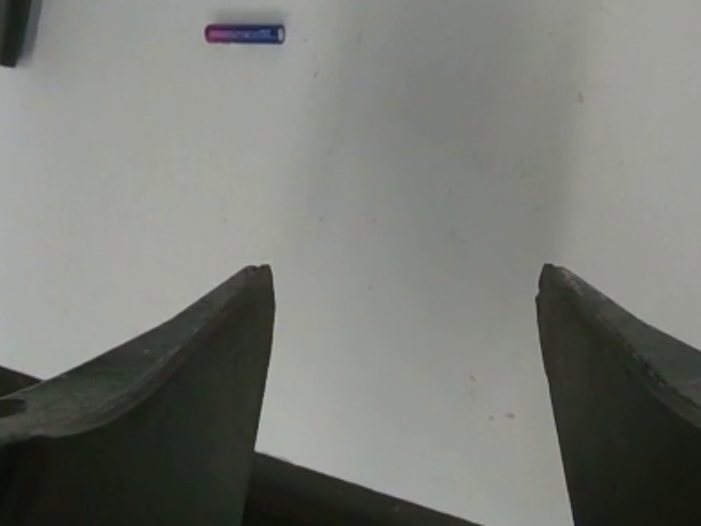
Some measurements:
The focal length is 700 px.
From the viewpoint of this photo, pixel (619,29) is 30.0 cm away.
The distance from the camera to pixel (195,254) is 38.9 cm.
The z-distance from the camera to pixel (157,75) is 39.0 cm.
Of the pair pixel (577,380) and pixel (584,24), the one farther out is pixel (584,24).
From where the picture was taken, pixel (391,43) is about 34.0 cm away.
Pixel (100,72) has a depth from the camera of 40.3 cm.
